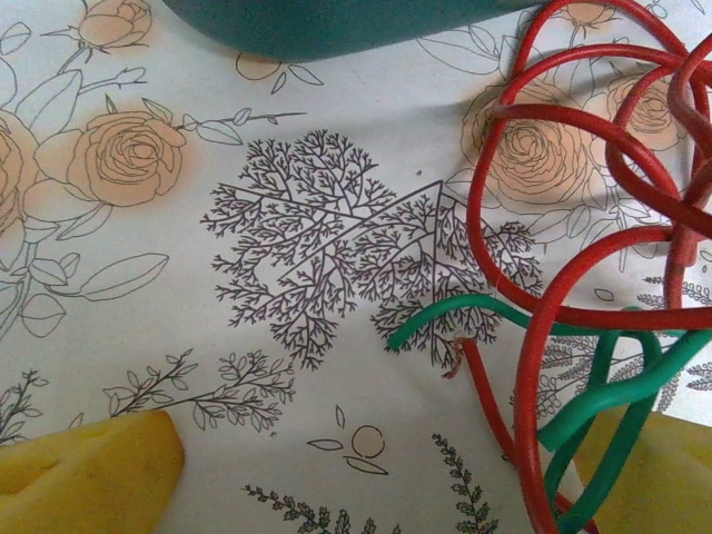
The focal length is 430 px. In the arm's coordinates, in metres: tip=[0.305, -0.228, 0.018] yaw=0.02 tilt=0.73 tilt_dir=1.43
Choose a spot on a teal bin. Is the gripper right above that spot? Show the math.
Teal bin: at (287, 30)
Going straight down, the gripper lands at: (364, 424)
Error right in the picture ≈ -0.019 m
Error up in the picture ≈ 0.087 m
Picture right, in the arm's axes = (cos(yaw), sin(yaw)) = (cos(0.02), sin(0.02)) = (1.000, 0.020)
Picture up, in the arm's axes = (-sin(yaw), cos(yaw)) = (-0.020, 1.000)
Move = error right × picture right + error up × picture up = -0.019 × (1.000, 0.020) + 0.087 × (-0.020, 1.000) = (-0.021, 0.087) m
Target = tip + move = (0.305, -0.228) + (-0.021, 0.087) = (0.284, -0.141) m
Distance to move = √((-0.021)² + 0.087²) = 0.089 m
Lined up (within 0.02 m)? 0.089 ≥ 0.02, so no
